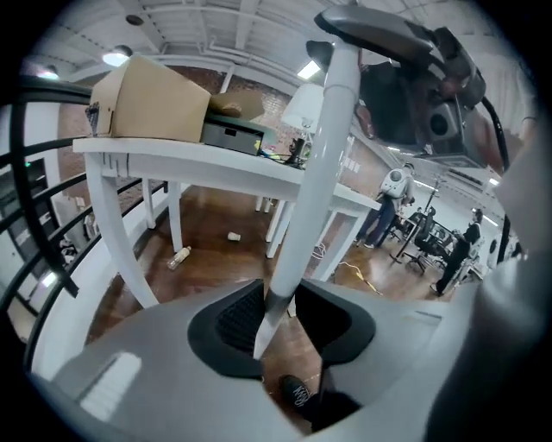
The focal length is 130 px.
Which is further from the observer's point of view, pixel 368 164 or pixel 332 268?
pixel 368 164

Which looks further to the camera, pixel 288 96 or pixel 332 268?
pixel 288 96

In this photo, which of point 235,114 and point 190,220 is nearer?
point 235,114

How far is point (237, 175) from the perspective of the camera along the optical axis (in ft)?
0.744

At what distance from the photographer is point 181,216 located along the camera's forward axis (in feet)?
3.908

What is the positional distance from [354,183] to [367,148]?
1.343 m

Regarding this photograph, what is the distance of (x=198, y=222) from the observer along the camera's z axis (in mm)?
1212

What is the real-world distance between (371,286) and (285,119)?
1.640m

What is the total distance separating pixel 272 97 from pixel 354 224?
3.385 metres

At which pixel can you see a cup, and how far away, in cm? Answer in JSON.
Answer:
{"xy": [233, 235], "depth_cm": 114.3}

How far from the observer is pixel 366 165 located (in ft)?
12.946

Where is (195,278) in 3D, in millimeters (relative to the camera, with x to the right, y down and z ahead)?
(-517, 395, 700)

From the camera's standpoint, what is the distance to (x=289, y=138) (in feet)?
9.657

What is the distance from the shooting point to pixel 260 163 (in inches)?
8.17

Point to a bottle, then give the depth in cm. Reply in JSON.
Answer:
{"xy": [178, 255], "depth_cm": 73.8}

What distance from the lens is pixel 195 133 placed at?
10.31 inches

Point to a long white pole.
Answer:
(304, 208)

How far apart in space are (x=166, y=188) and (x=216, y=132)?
156.9 cm

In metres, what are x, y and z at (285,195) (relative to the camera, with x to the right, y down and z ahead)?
(0.020, -0.046, 0.284)

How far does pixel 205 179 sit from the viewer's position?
0.216 metres
